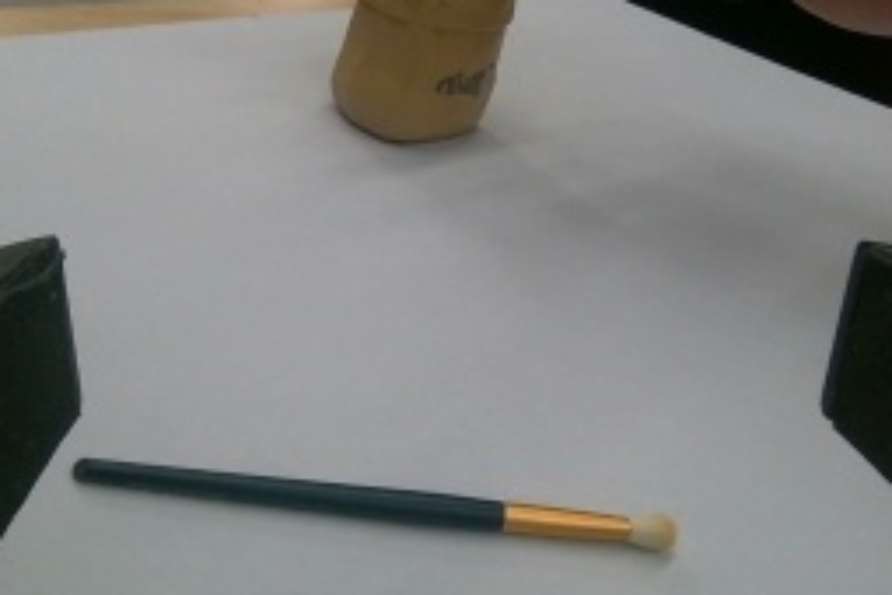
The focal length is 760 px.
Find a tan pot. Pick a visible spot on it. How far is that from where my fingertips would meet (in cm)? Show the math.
Where the fingertips would meet: pixel (438, 269), depth ≈ 11.2 cm
Tan pot: pixel (425, 54), depth ≈ 35.4 cm
Ahead = object depth - fingertip depth = 35.4 - 11.2 = 24.2 cm
Right of the fingertips ≈ 1.5 cm
Down from the fingertips ≈ -9.6 cm
Distance = √(ahead² + right² + down²) = √(24.2² + 1.5² + (-9.6)²) = 26.1 cm
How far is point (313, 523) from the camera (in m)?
0.19
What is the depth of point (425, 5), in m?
0.34
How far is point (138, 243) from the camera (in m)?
0.27
